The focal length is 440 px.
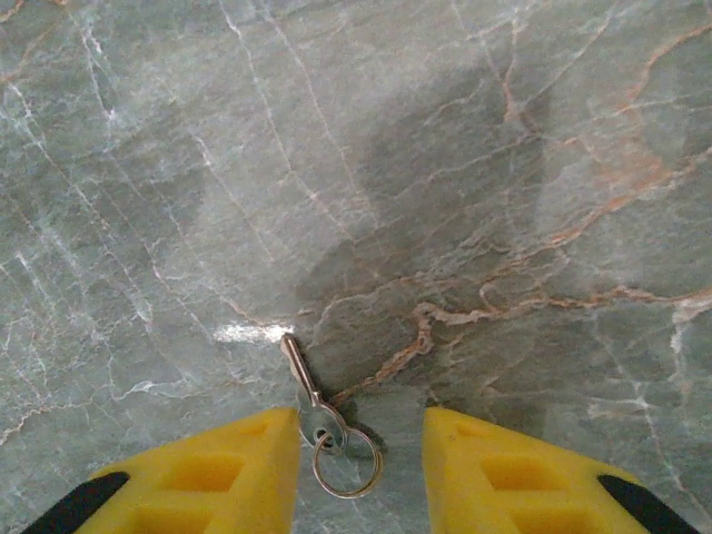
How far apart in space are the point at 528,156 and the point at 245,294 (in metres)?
0.066

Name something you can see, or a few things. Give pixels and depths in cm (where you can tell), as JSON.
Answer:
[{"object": "key", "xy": [303, 384], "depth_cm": 10.1}, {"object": "thin wire ring", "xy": [347, 470]}]

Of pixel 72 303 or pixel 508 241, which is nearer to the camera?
pixel 508 241

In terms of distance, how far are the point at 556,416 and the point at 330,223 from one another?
62 mm

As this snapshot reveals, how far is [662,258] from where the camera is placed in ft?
0.255

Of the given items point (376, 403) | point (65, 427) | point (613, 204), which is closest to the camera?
point (613, 204)

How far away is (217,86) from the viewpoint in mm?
87

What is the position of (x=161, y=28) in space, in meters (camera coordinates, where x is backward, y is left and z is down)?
(-0.086, 0.040, -0.047)

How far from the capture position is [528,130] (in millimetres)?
77

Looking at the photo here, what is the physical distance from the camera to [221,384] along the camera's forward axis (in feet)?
0.354

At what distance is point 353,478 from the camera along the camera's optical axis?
107 millimetres

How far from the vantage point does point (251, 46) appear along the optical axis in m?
0.083

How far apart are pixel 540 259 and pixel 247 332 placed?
0.066 meters

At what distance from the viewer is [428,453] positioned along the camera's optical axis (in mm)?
84

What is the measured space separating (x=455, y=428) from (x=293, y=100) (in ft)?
0.229

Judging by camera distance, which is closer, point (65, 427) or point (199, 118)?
point (199, 118)

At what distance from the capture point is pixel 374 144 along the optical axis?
0.083 m

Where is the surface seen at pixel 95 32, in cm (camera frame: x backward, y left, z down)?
(-8.9, 5.5, -4.8)
